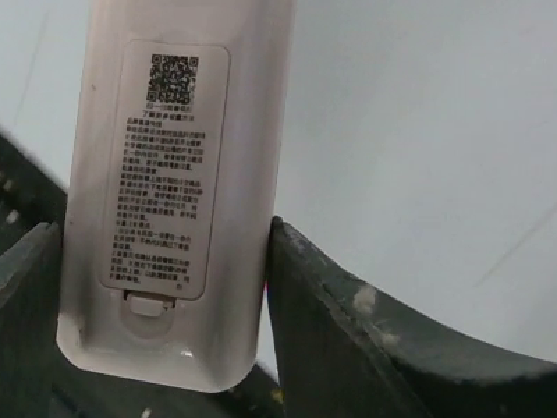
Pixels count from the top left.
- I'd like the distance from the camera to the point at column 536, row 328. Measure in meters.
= 0.28
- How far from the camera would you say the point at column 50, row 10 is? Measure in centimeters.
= 31
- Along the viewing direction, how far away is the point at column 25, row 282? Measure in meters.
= 0.10
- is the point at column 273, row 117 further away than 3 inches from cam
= yes
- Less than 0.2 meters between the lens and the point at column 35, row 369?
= yes
